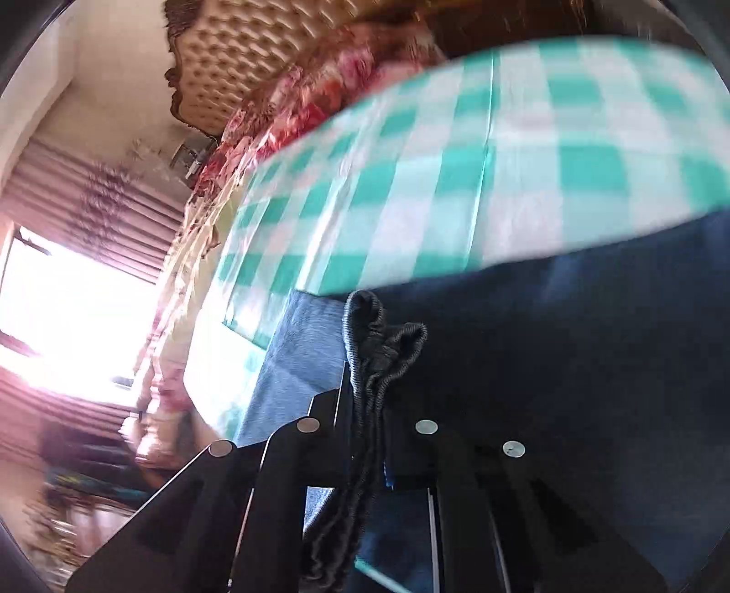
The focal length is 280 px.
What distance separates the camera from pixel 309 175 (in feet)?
1.401

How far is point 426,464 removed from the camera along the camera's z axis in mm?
67

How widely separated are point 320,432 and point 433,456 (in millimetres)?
35

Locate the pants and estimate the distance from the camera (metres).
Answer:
(570,365), 0.118 metres

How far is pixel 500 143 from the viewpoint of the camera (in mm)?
205

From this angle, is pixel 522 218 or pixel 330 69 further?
pixel 330 69

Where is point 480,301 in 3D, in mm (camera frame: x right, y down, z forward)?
(70, 0, 163)

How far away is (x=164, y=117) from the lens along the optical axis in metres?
1.454

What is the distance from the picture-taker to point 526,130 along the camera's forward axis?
18.9cm

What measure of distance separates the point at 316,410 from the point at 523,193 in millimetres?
205

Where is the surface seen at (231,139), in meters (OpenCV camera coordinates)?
(-0.685, -0.827, 1.135)

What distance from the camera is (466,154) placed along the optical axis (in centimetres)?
22.7

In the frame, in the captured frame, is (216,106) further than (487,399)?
Yes

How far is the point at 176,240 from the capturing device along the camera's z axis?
4.092 feet

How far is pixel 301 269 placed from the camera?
13.40 inches

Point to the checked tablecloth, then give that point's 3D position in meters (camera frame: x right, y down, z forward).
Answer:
(456, 183), at (0.081, -0.106, 0.225)

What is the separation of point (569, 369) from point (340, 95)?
0.846 meters

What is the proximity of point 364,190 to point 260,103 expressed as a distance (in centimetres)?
123.6

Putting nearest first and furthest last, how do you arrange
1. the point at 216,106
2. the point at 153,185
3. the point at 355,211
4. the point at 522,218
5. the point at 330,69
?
the point at 522,218
the point at 355,211
the point at 330,69
the point at 216,106
the point at 153,185
